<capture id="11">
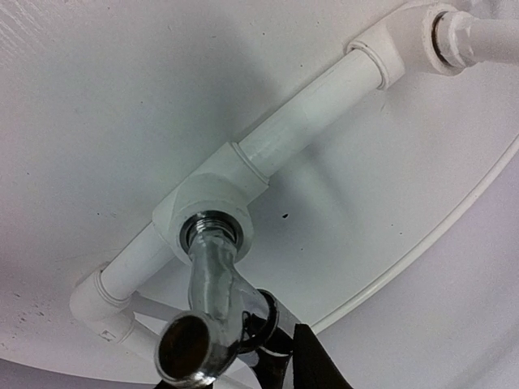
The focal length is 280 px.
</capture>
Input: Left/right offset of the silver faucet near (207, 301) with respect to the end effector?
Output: With respect to the gripper tips, the lateral displacement of the silver faucet near (207, 301) is 0.017 m to the left.
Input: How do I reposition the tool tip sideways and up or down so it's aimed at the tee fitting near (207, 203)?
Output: The horizontal and vertical correction to target the tee fitting near (207, 203) is 0.022 m to the left and 0.033 m up.
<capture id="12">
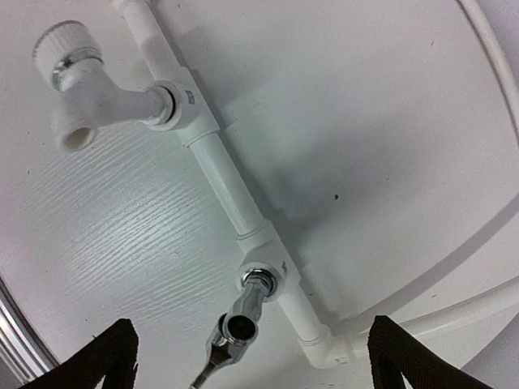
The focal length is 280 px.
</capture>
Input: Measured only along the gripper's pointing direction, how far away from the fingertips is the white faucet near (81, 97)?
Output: Along the tool axis, the white faucet near (81, 97) sits beyond the tool tip by 0.052 m.
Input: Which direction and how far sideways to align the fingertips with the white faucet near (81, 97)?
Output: For the fingers to line up with the white faucet near (81, 97), the hand should shift 0.080 m to the left.
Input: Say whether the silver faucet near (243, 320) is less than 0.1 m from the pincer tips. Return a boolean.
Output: True
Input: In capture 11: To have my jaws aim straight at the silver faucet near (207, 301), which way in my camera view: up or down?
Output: Seen from the hand camera, aiming at the silver faucet near (207, 301) calls for a shift up.
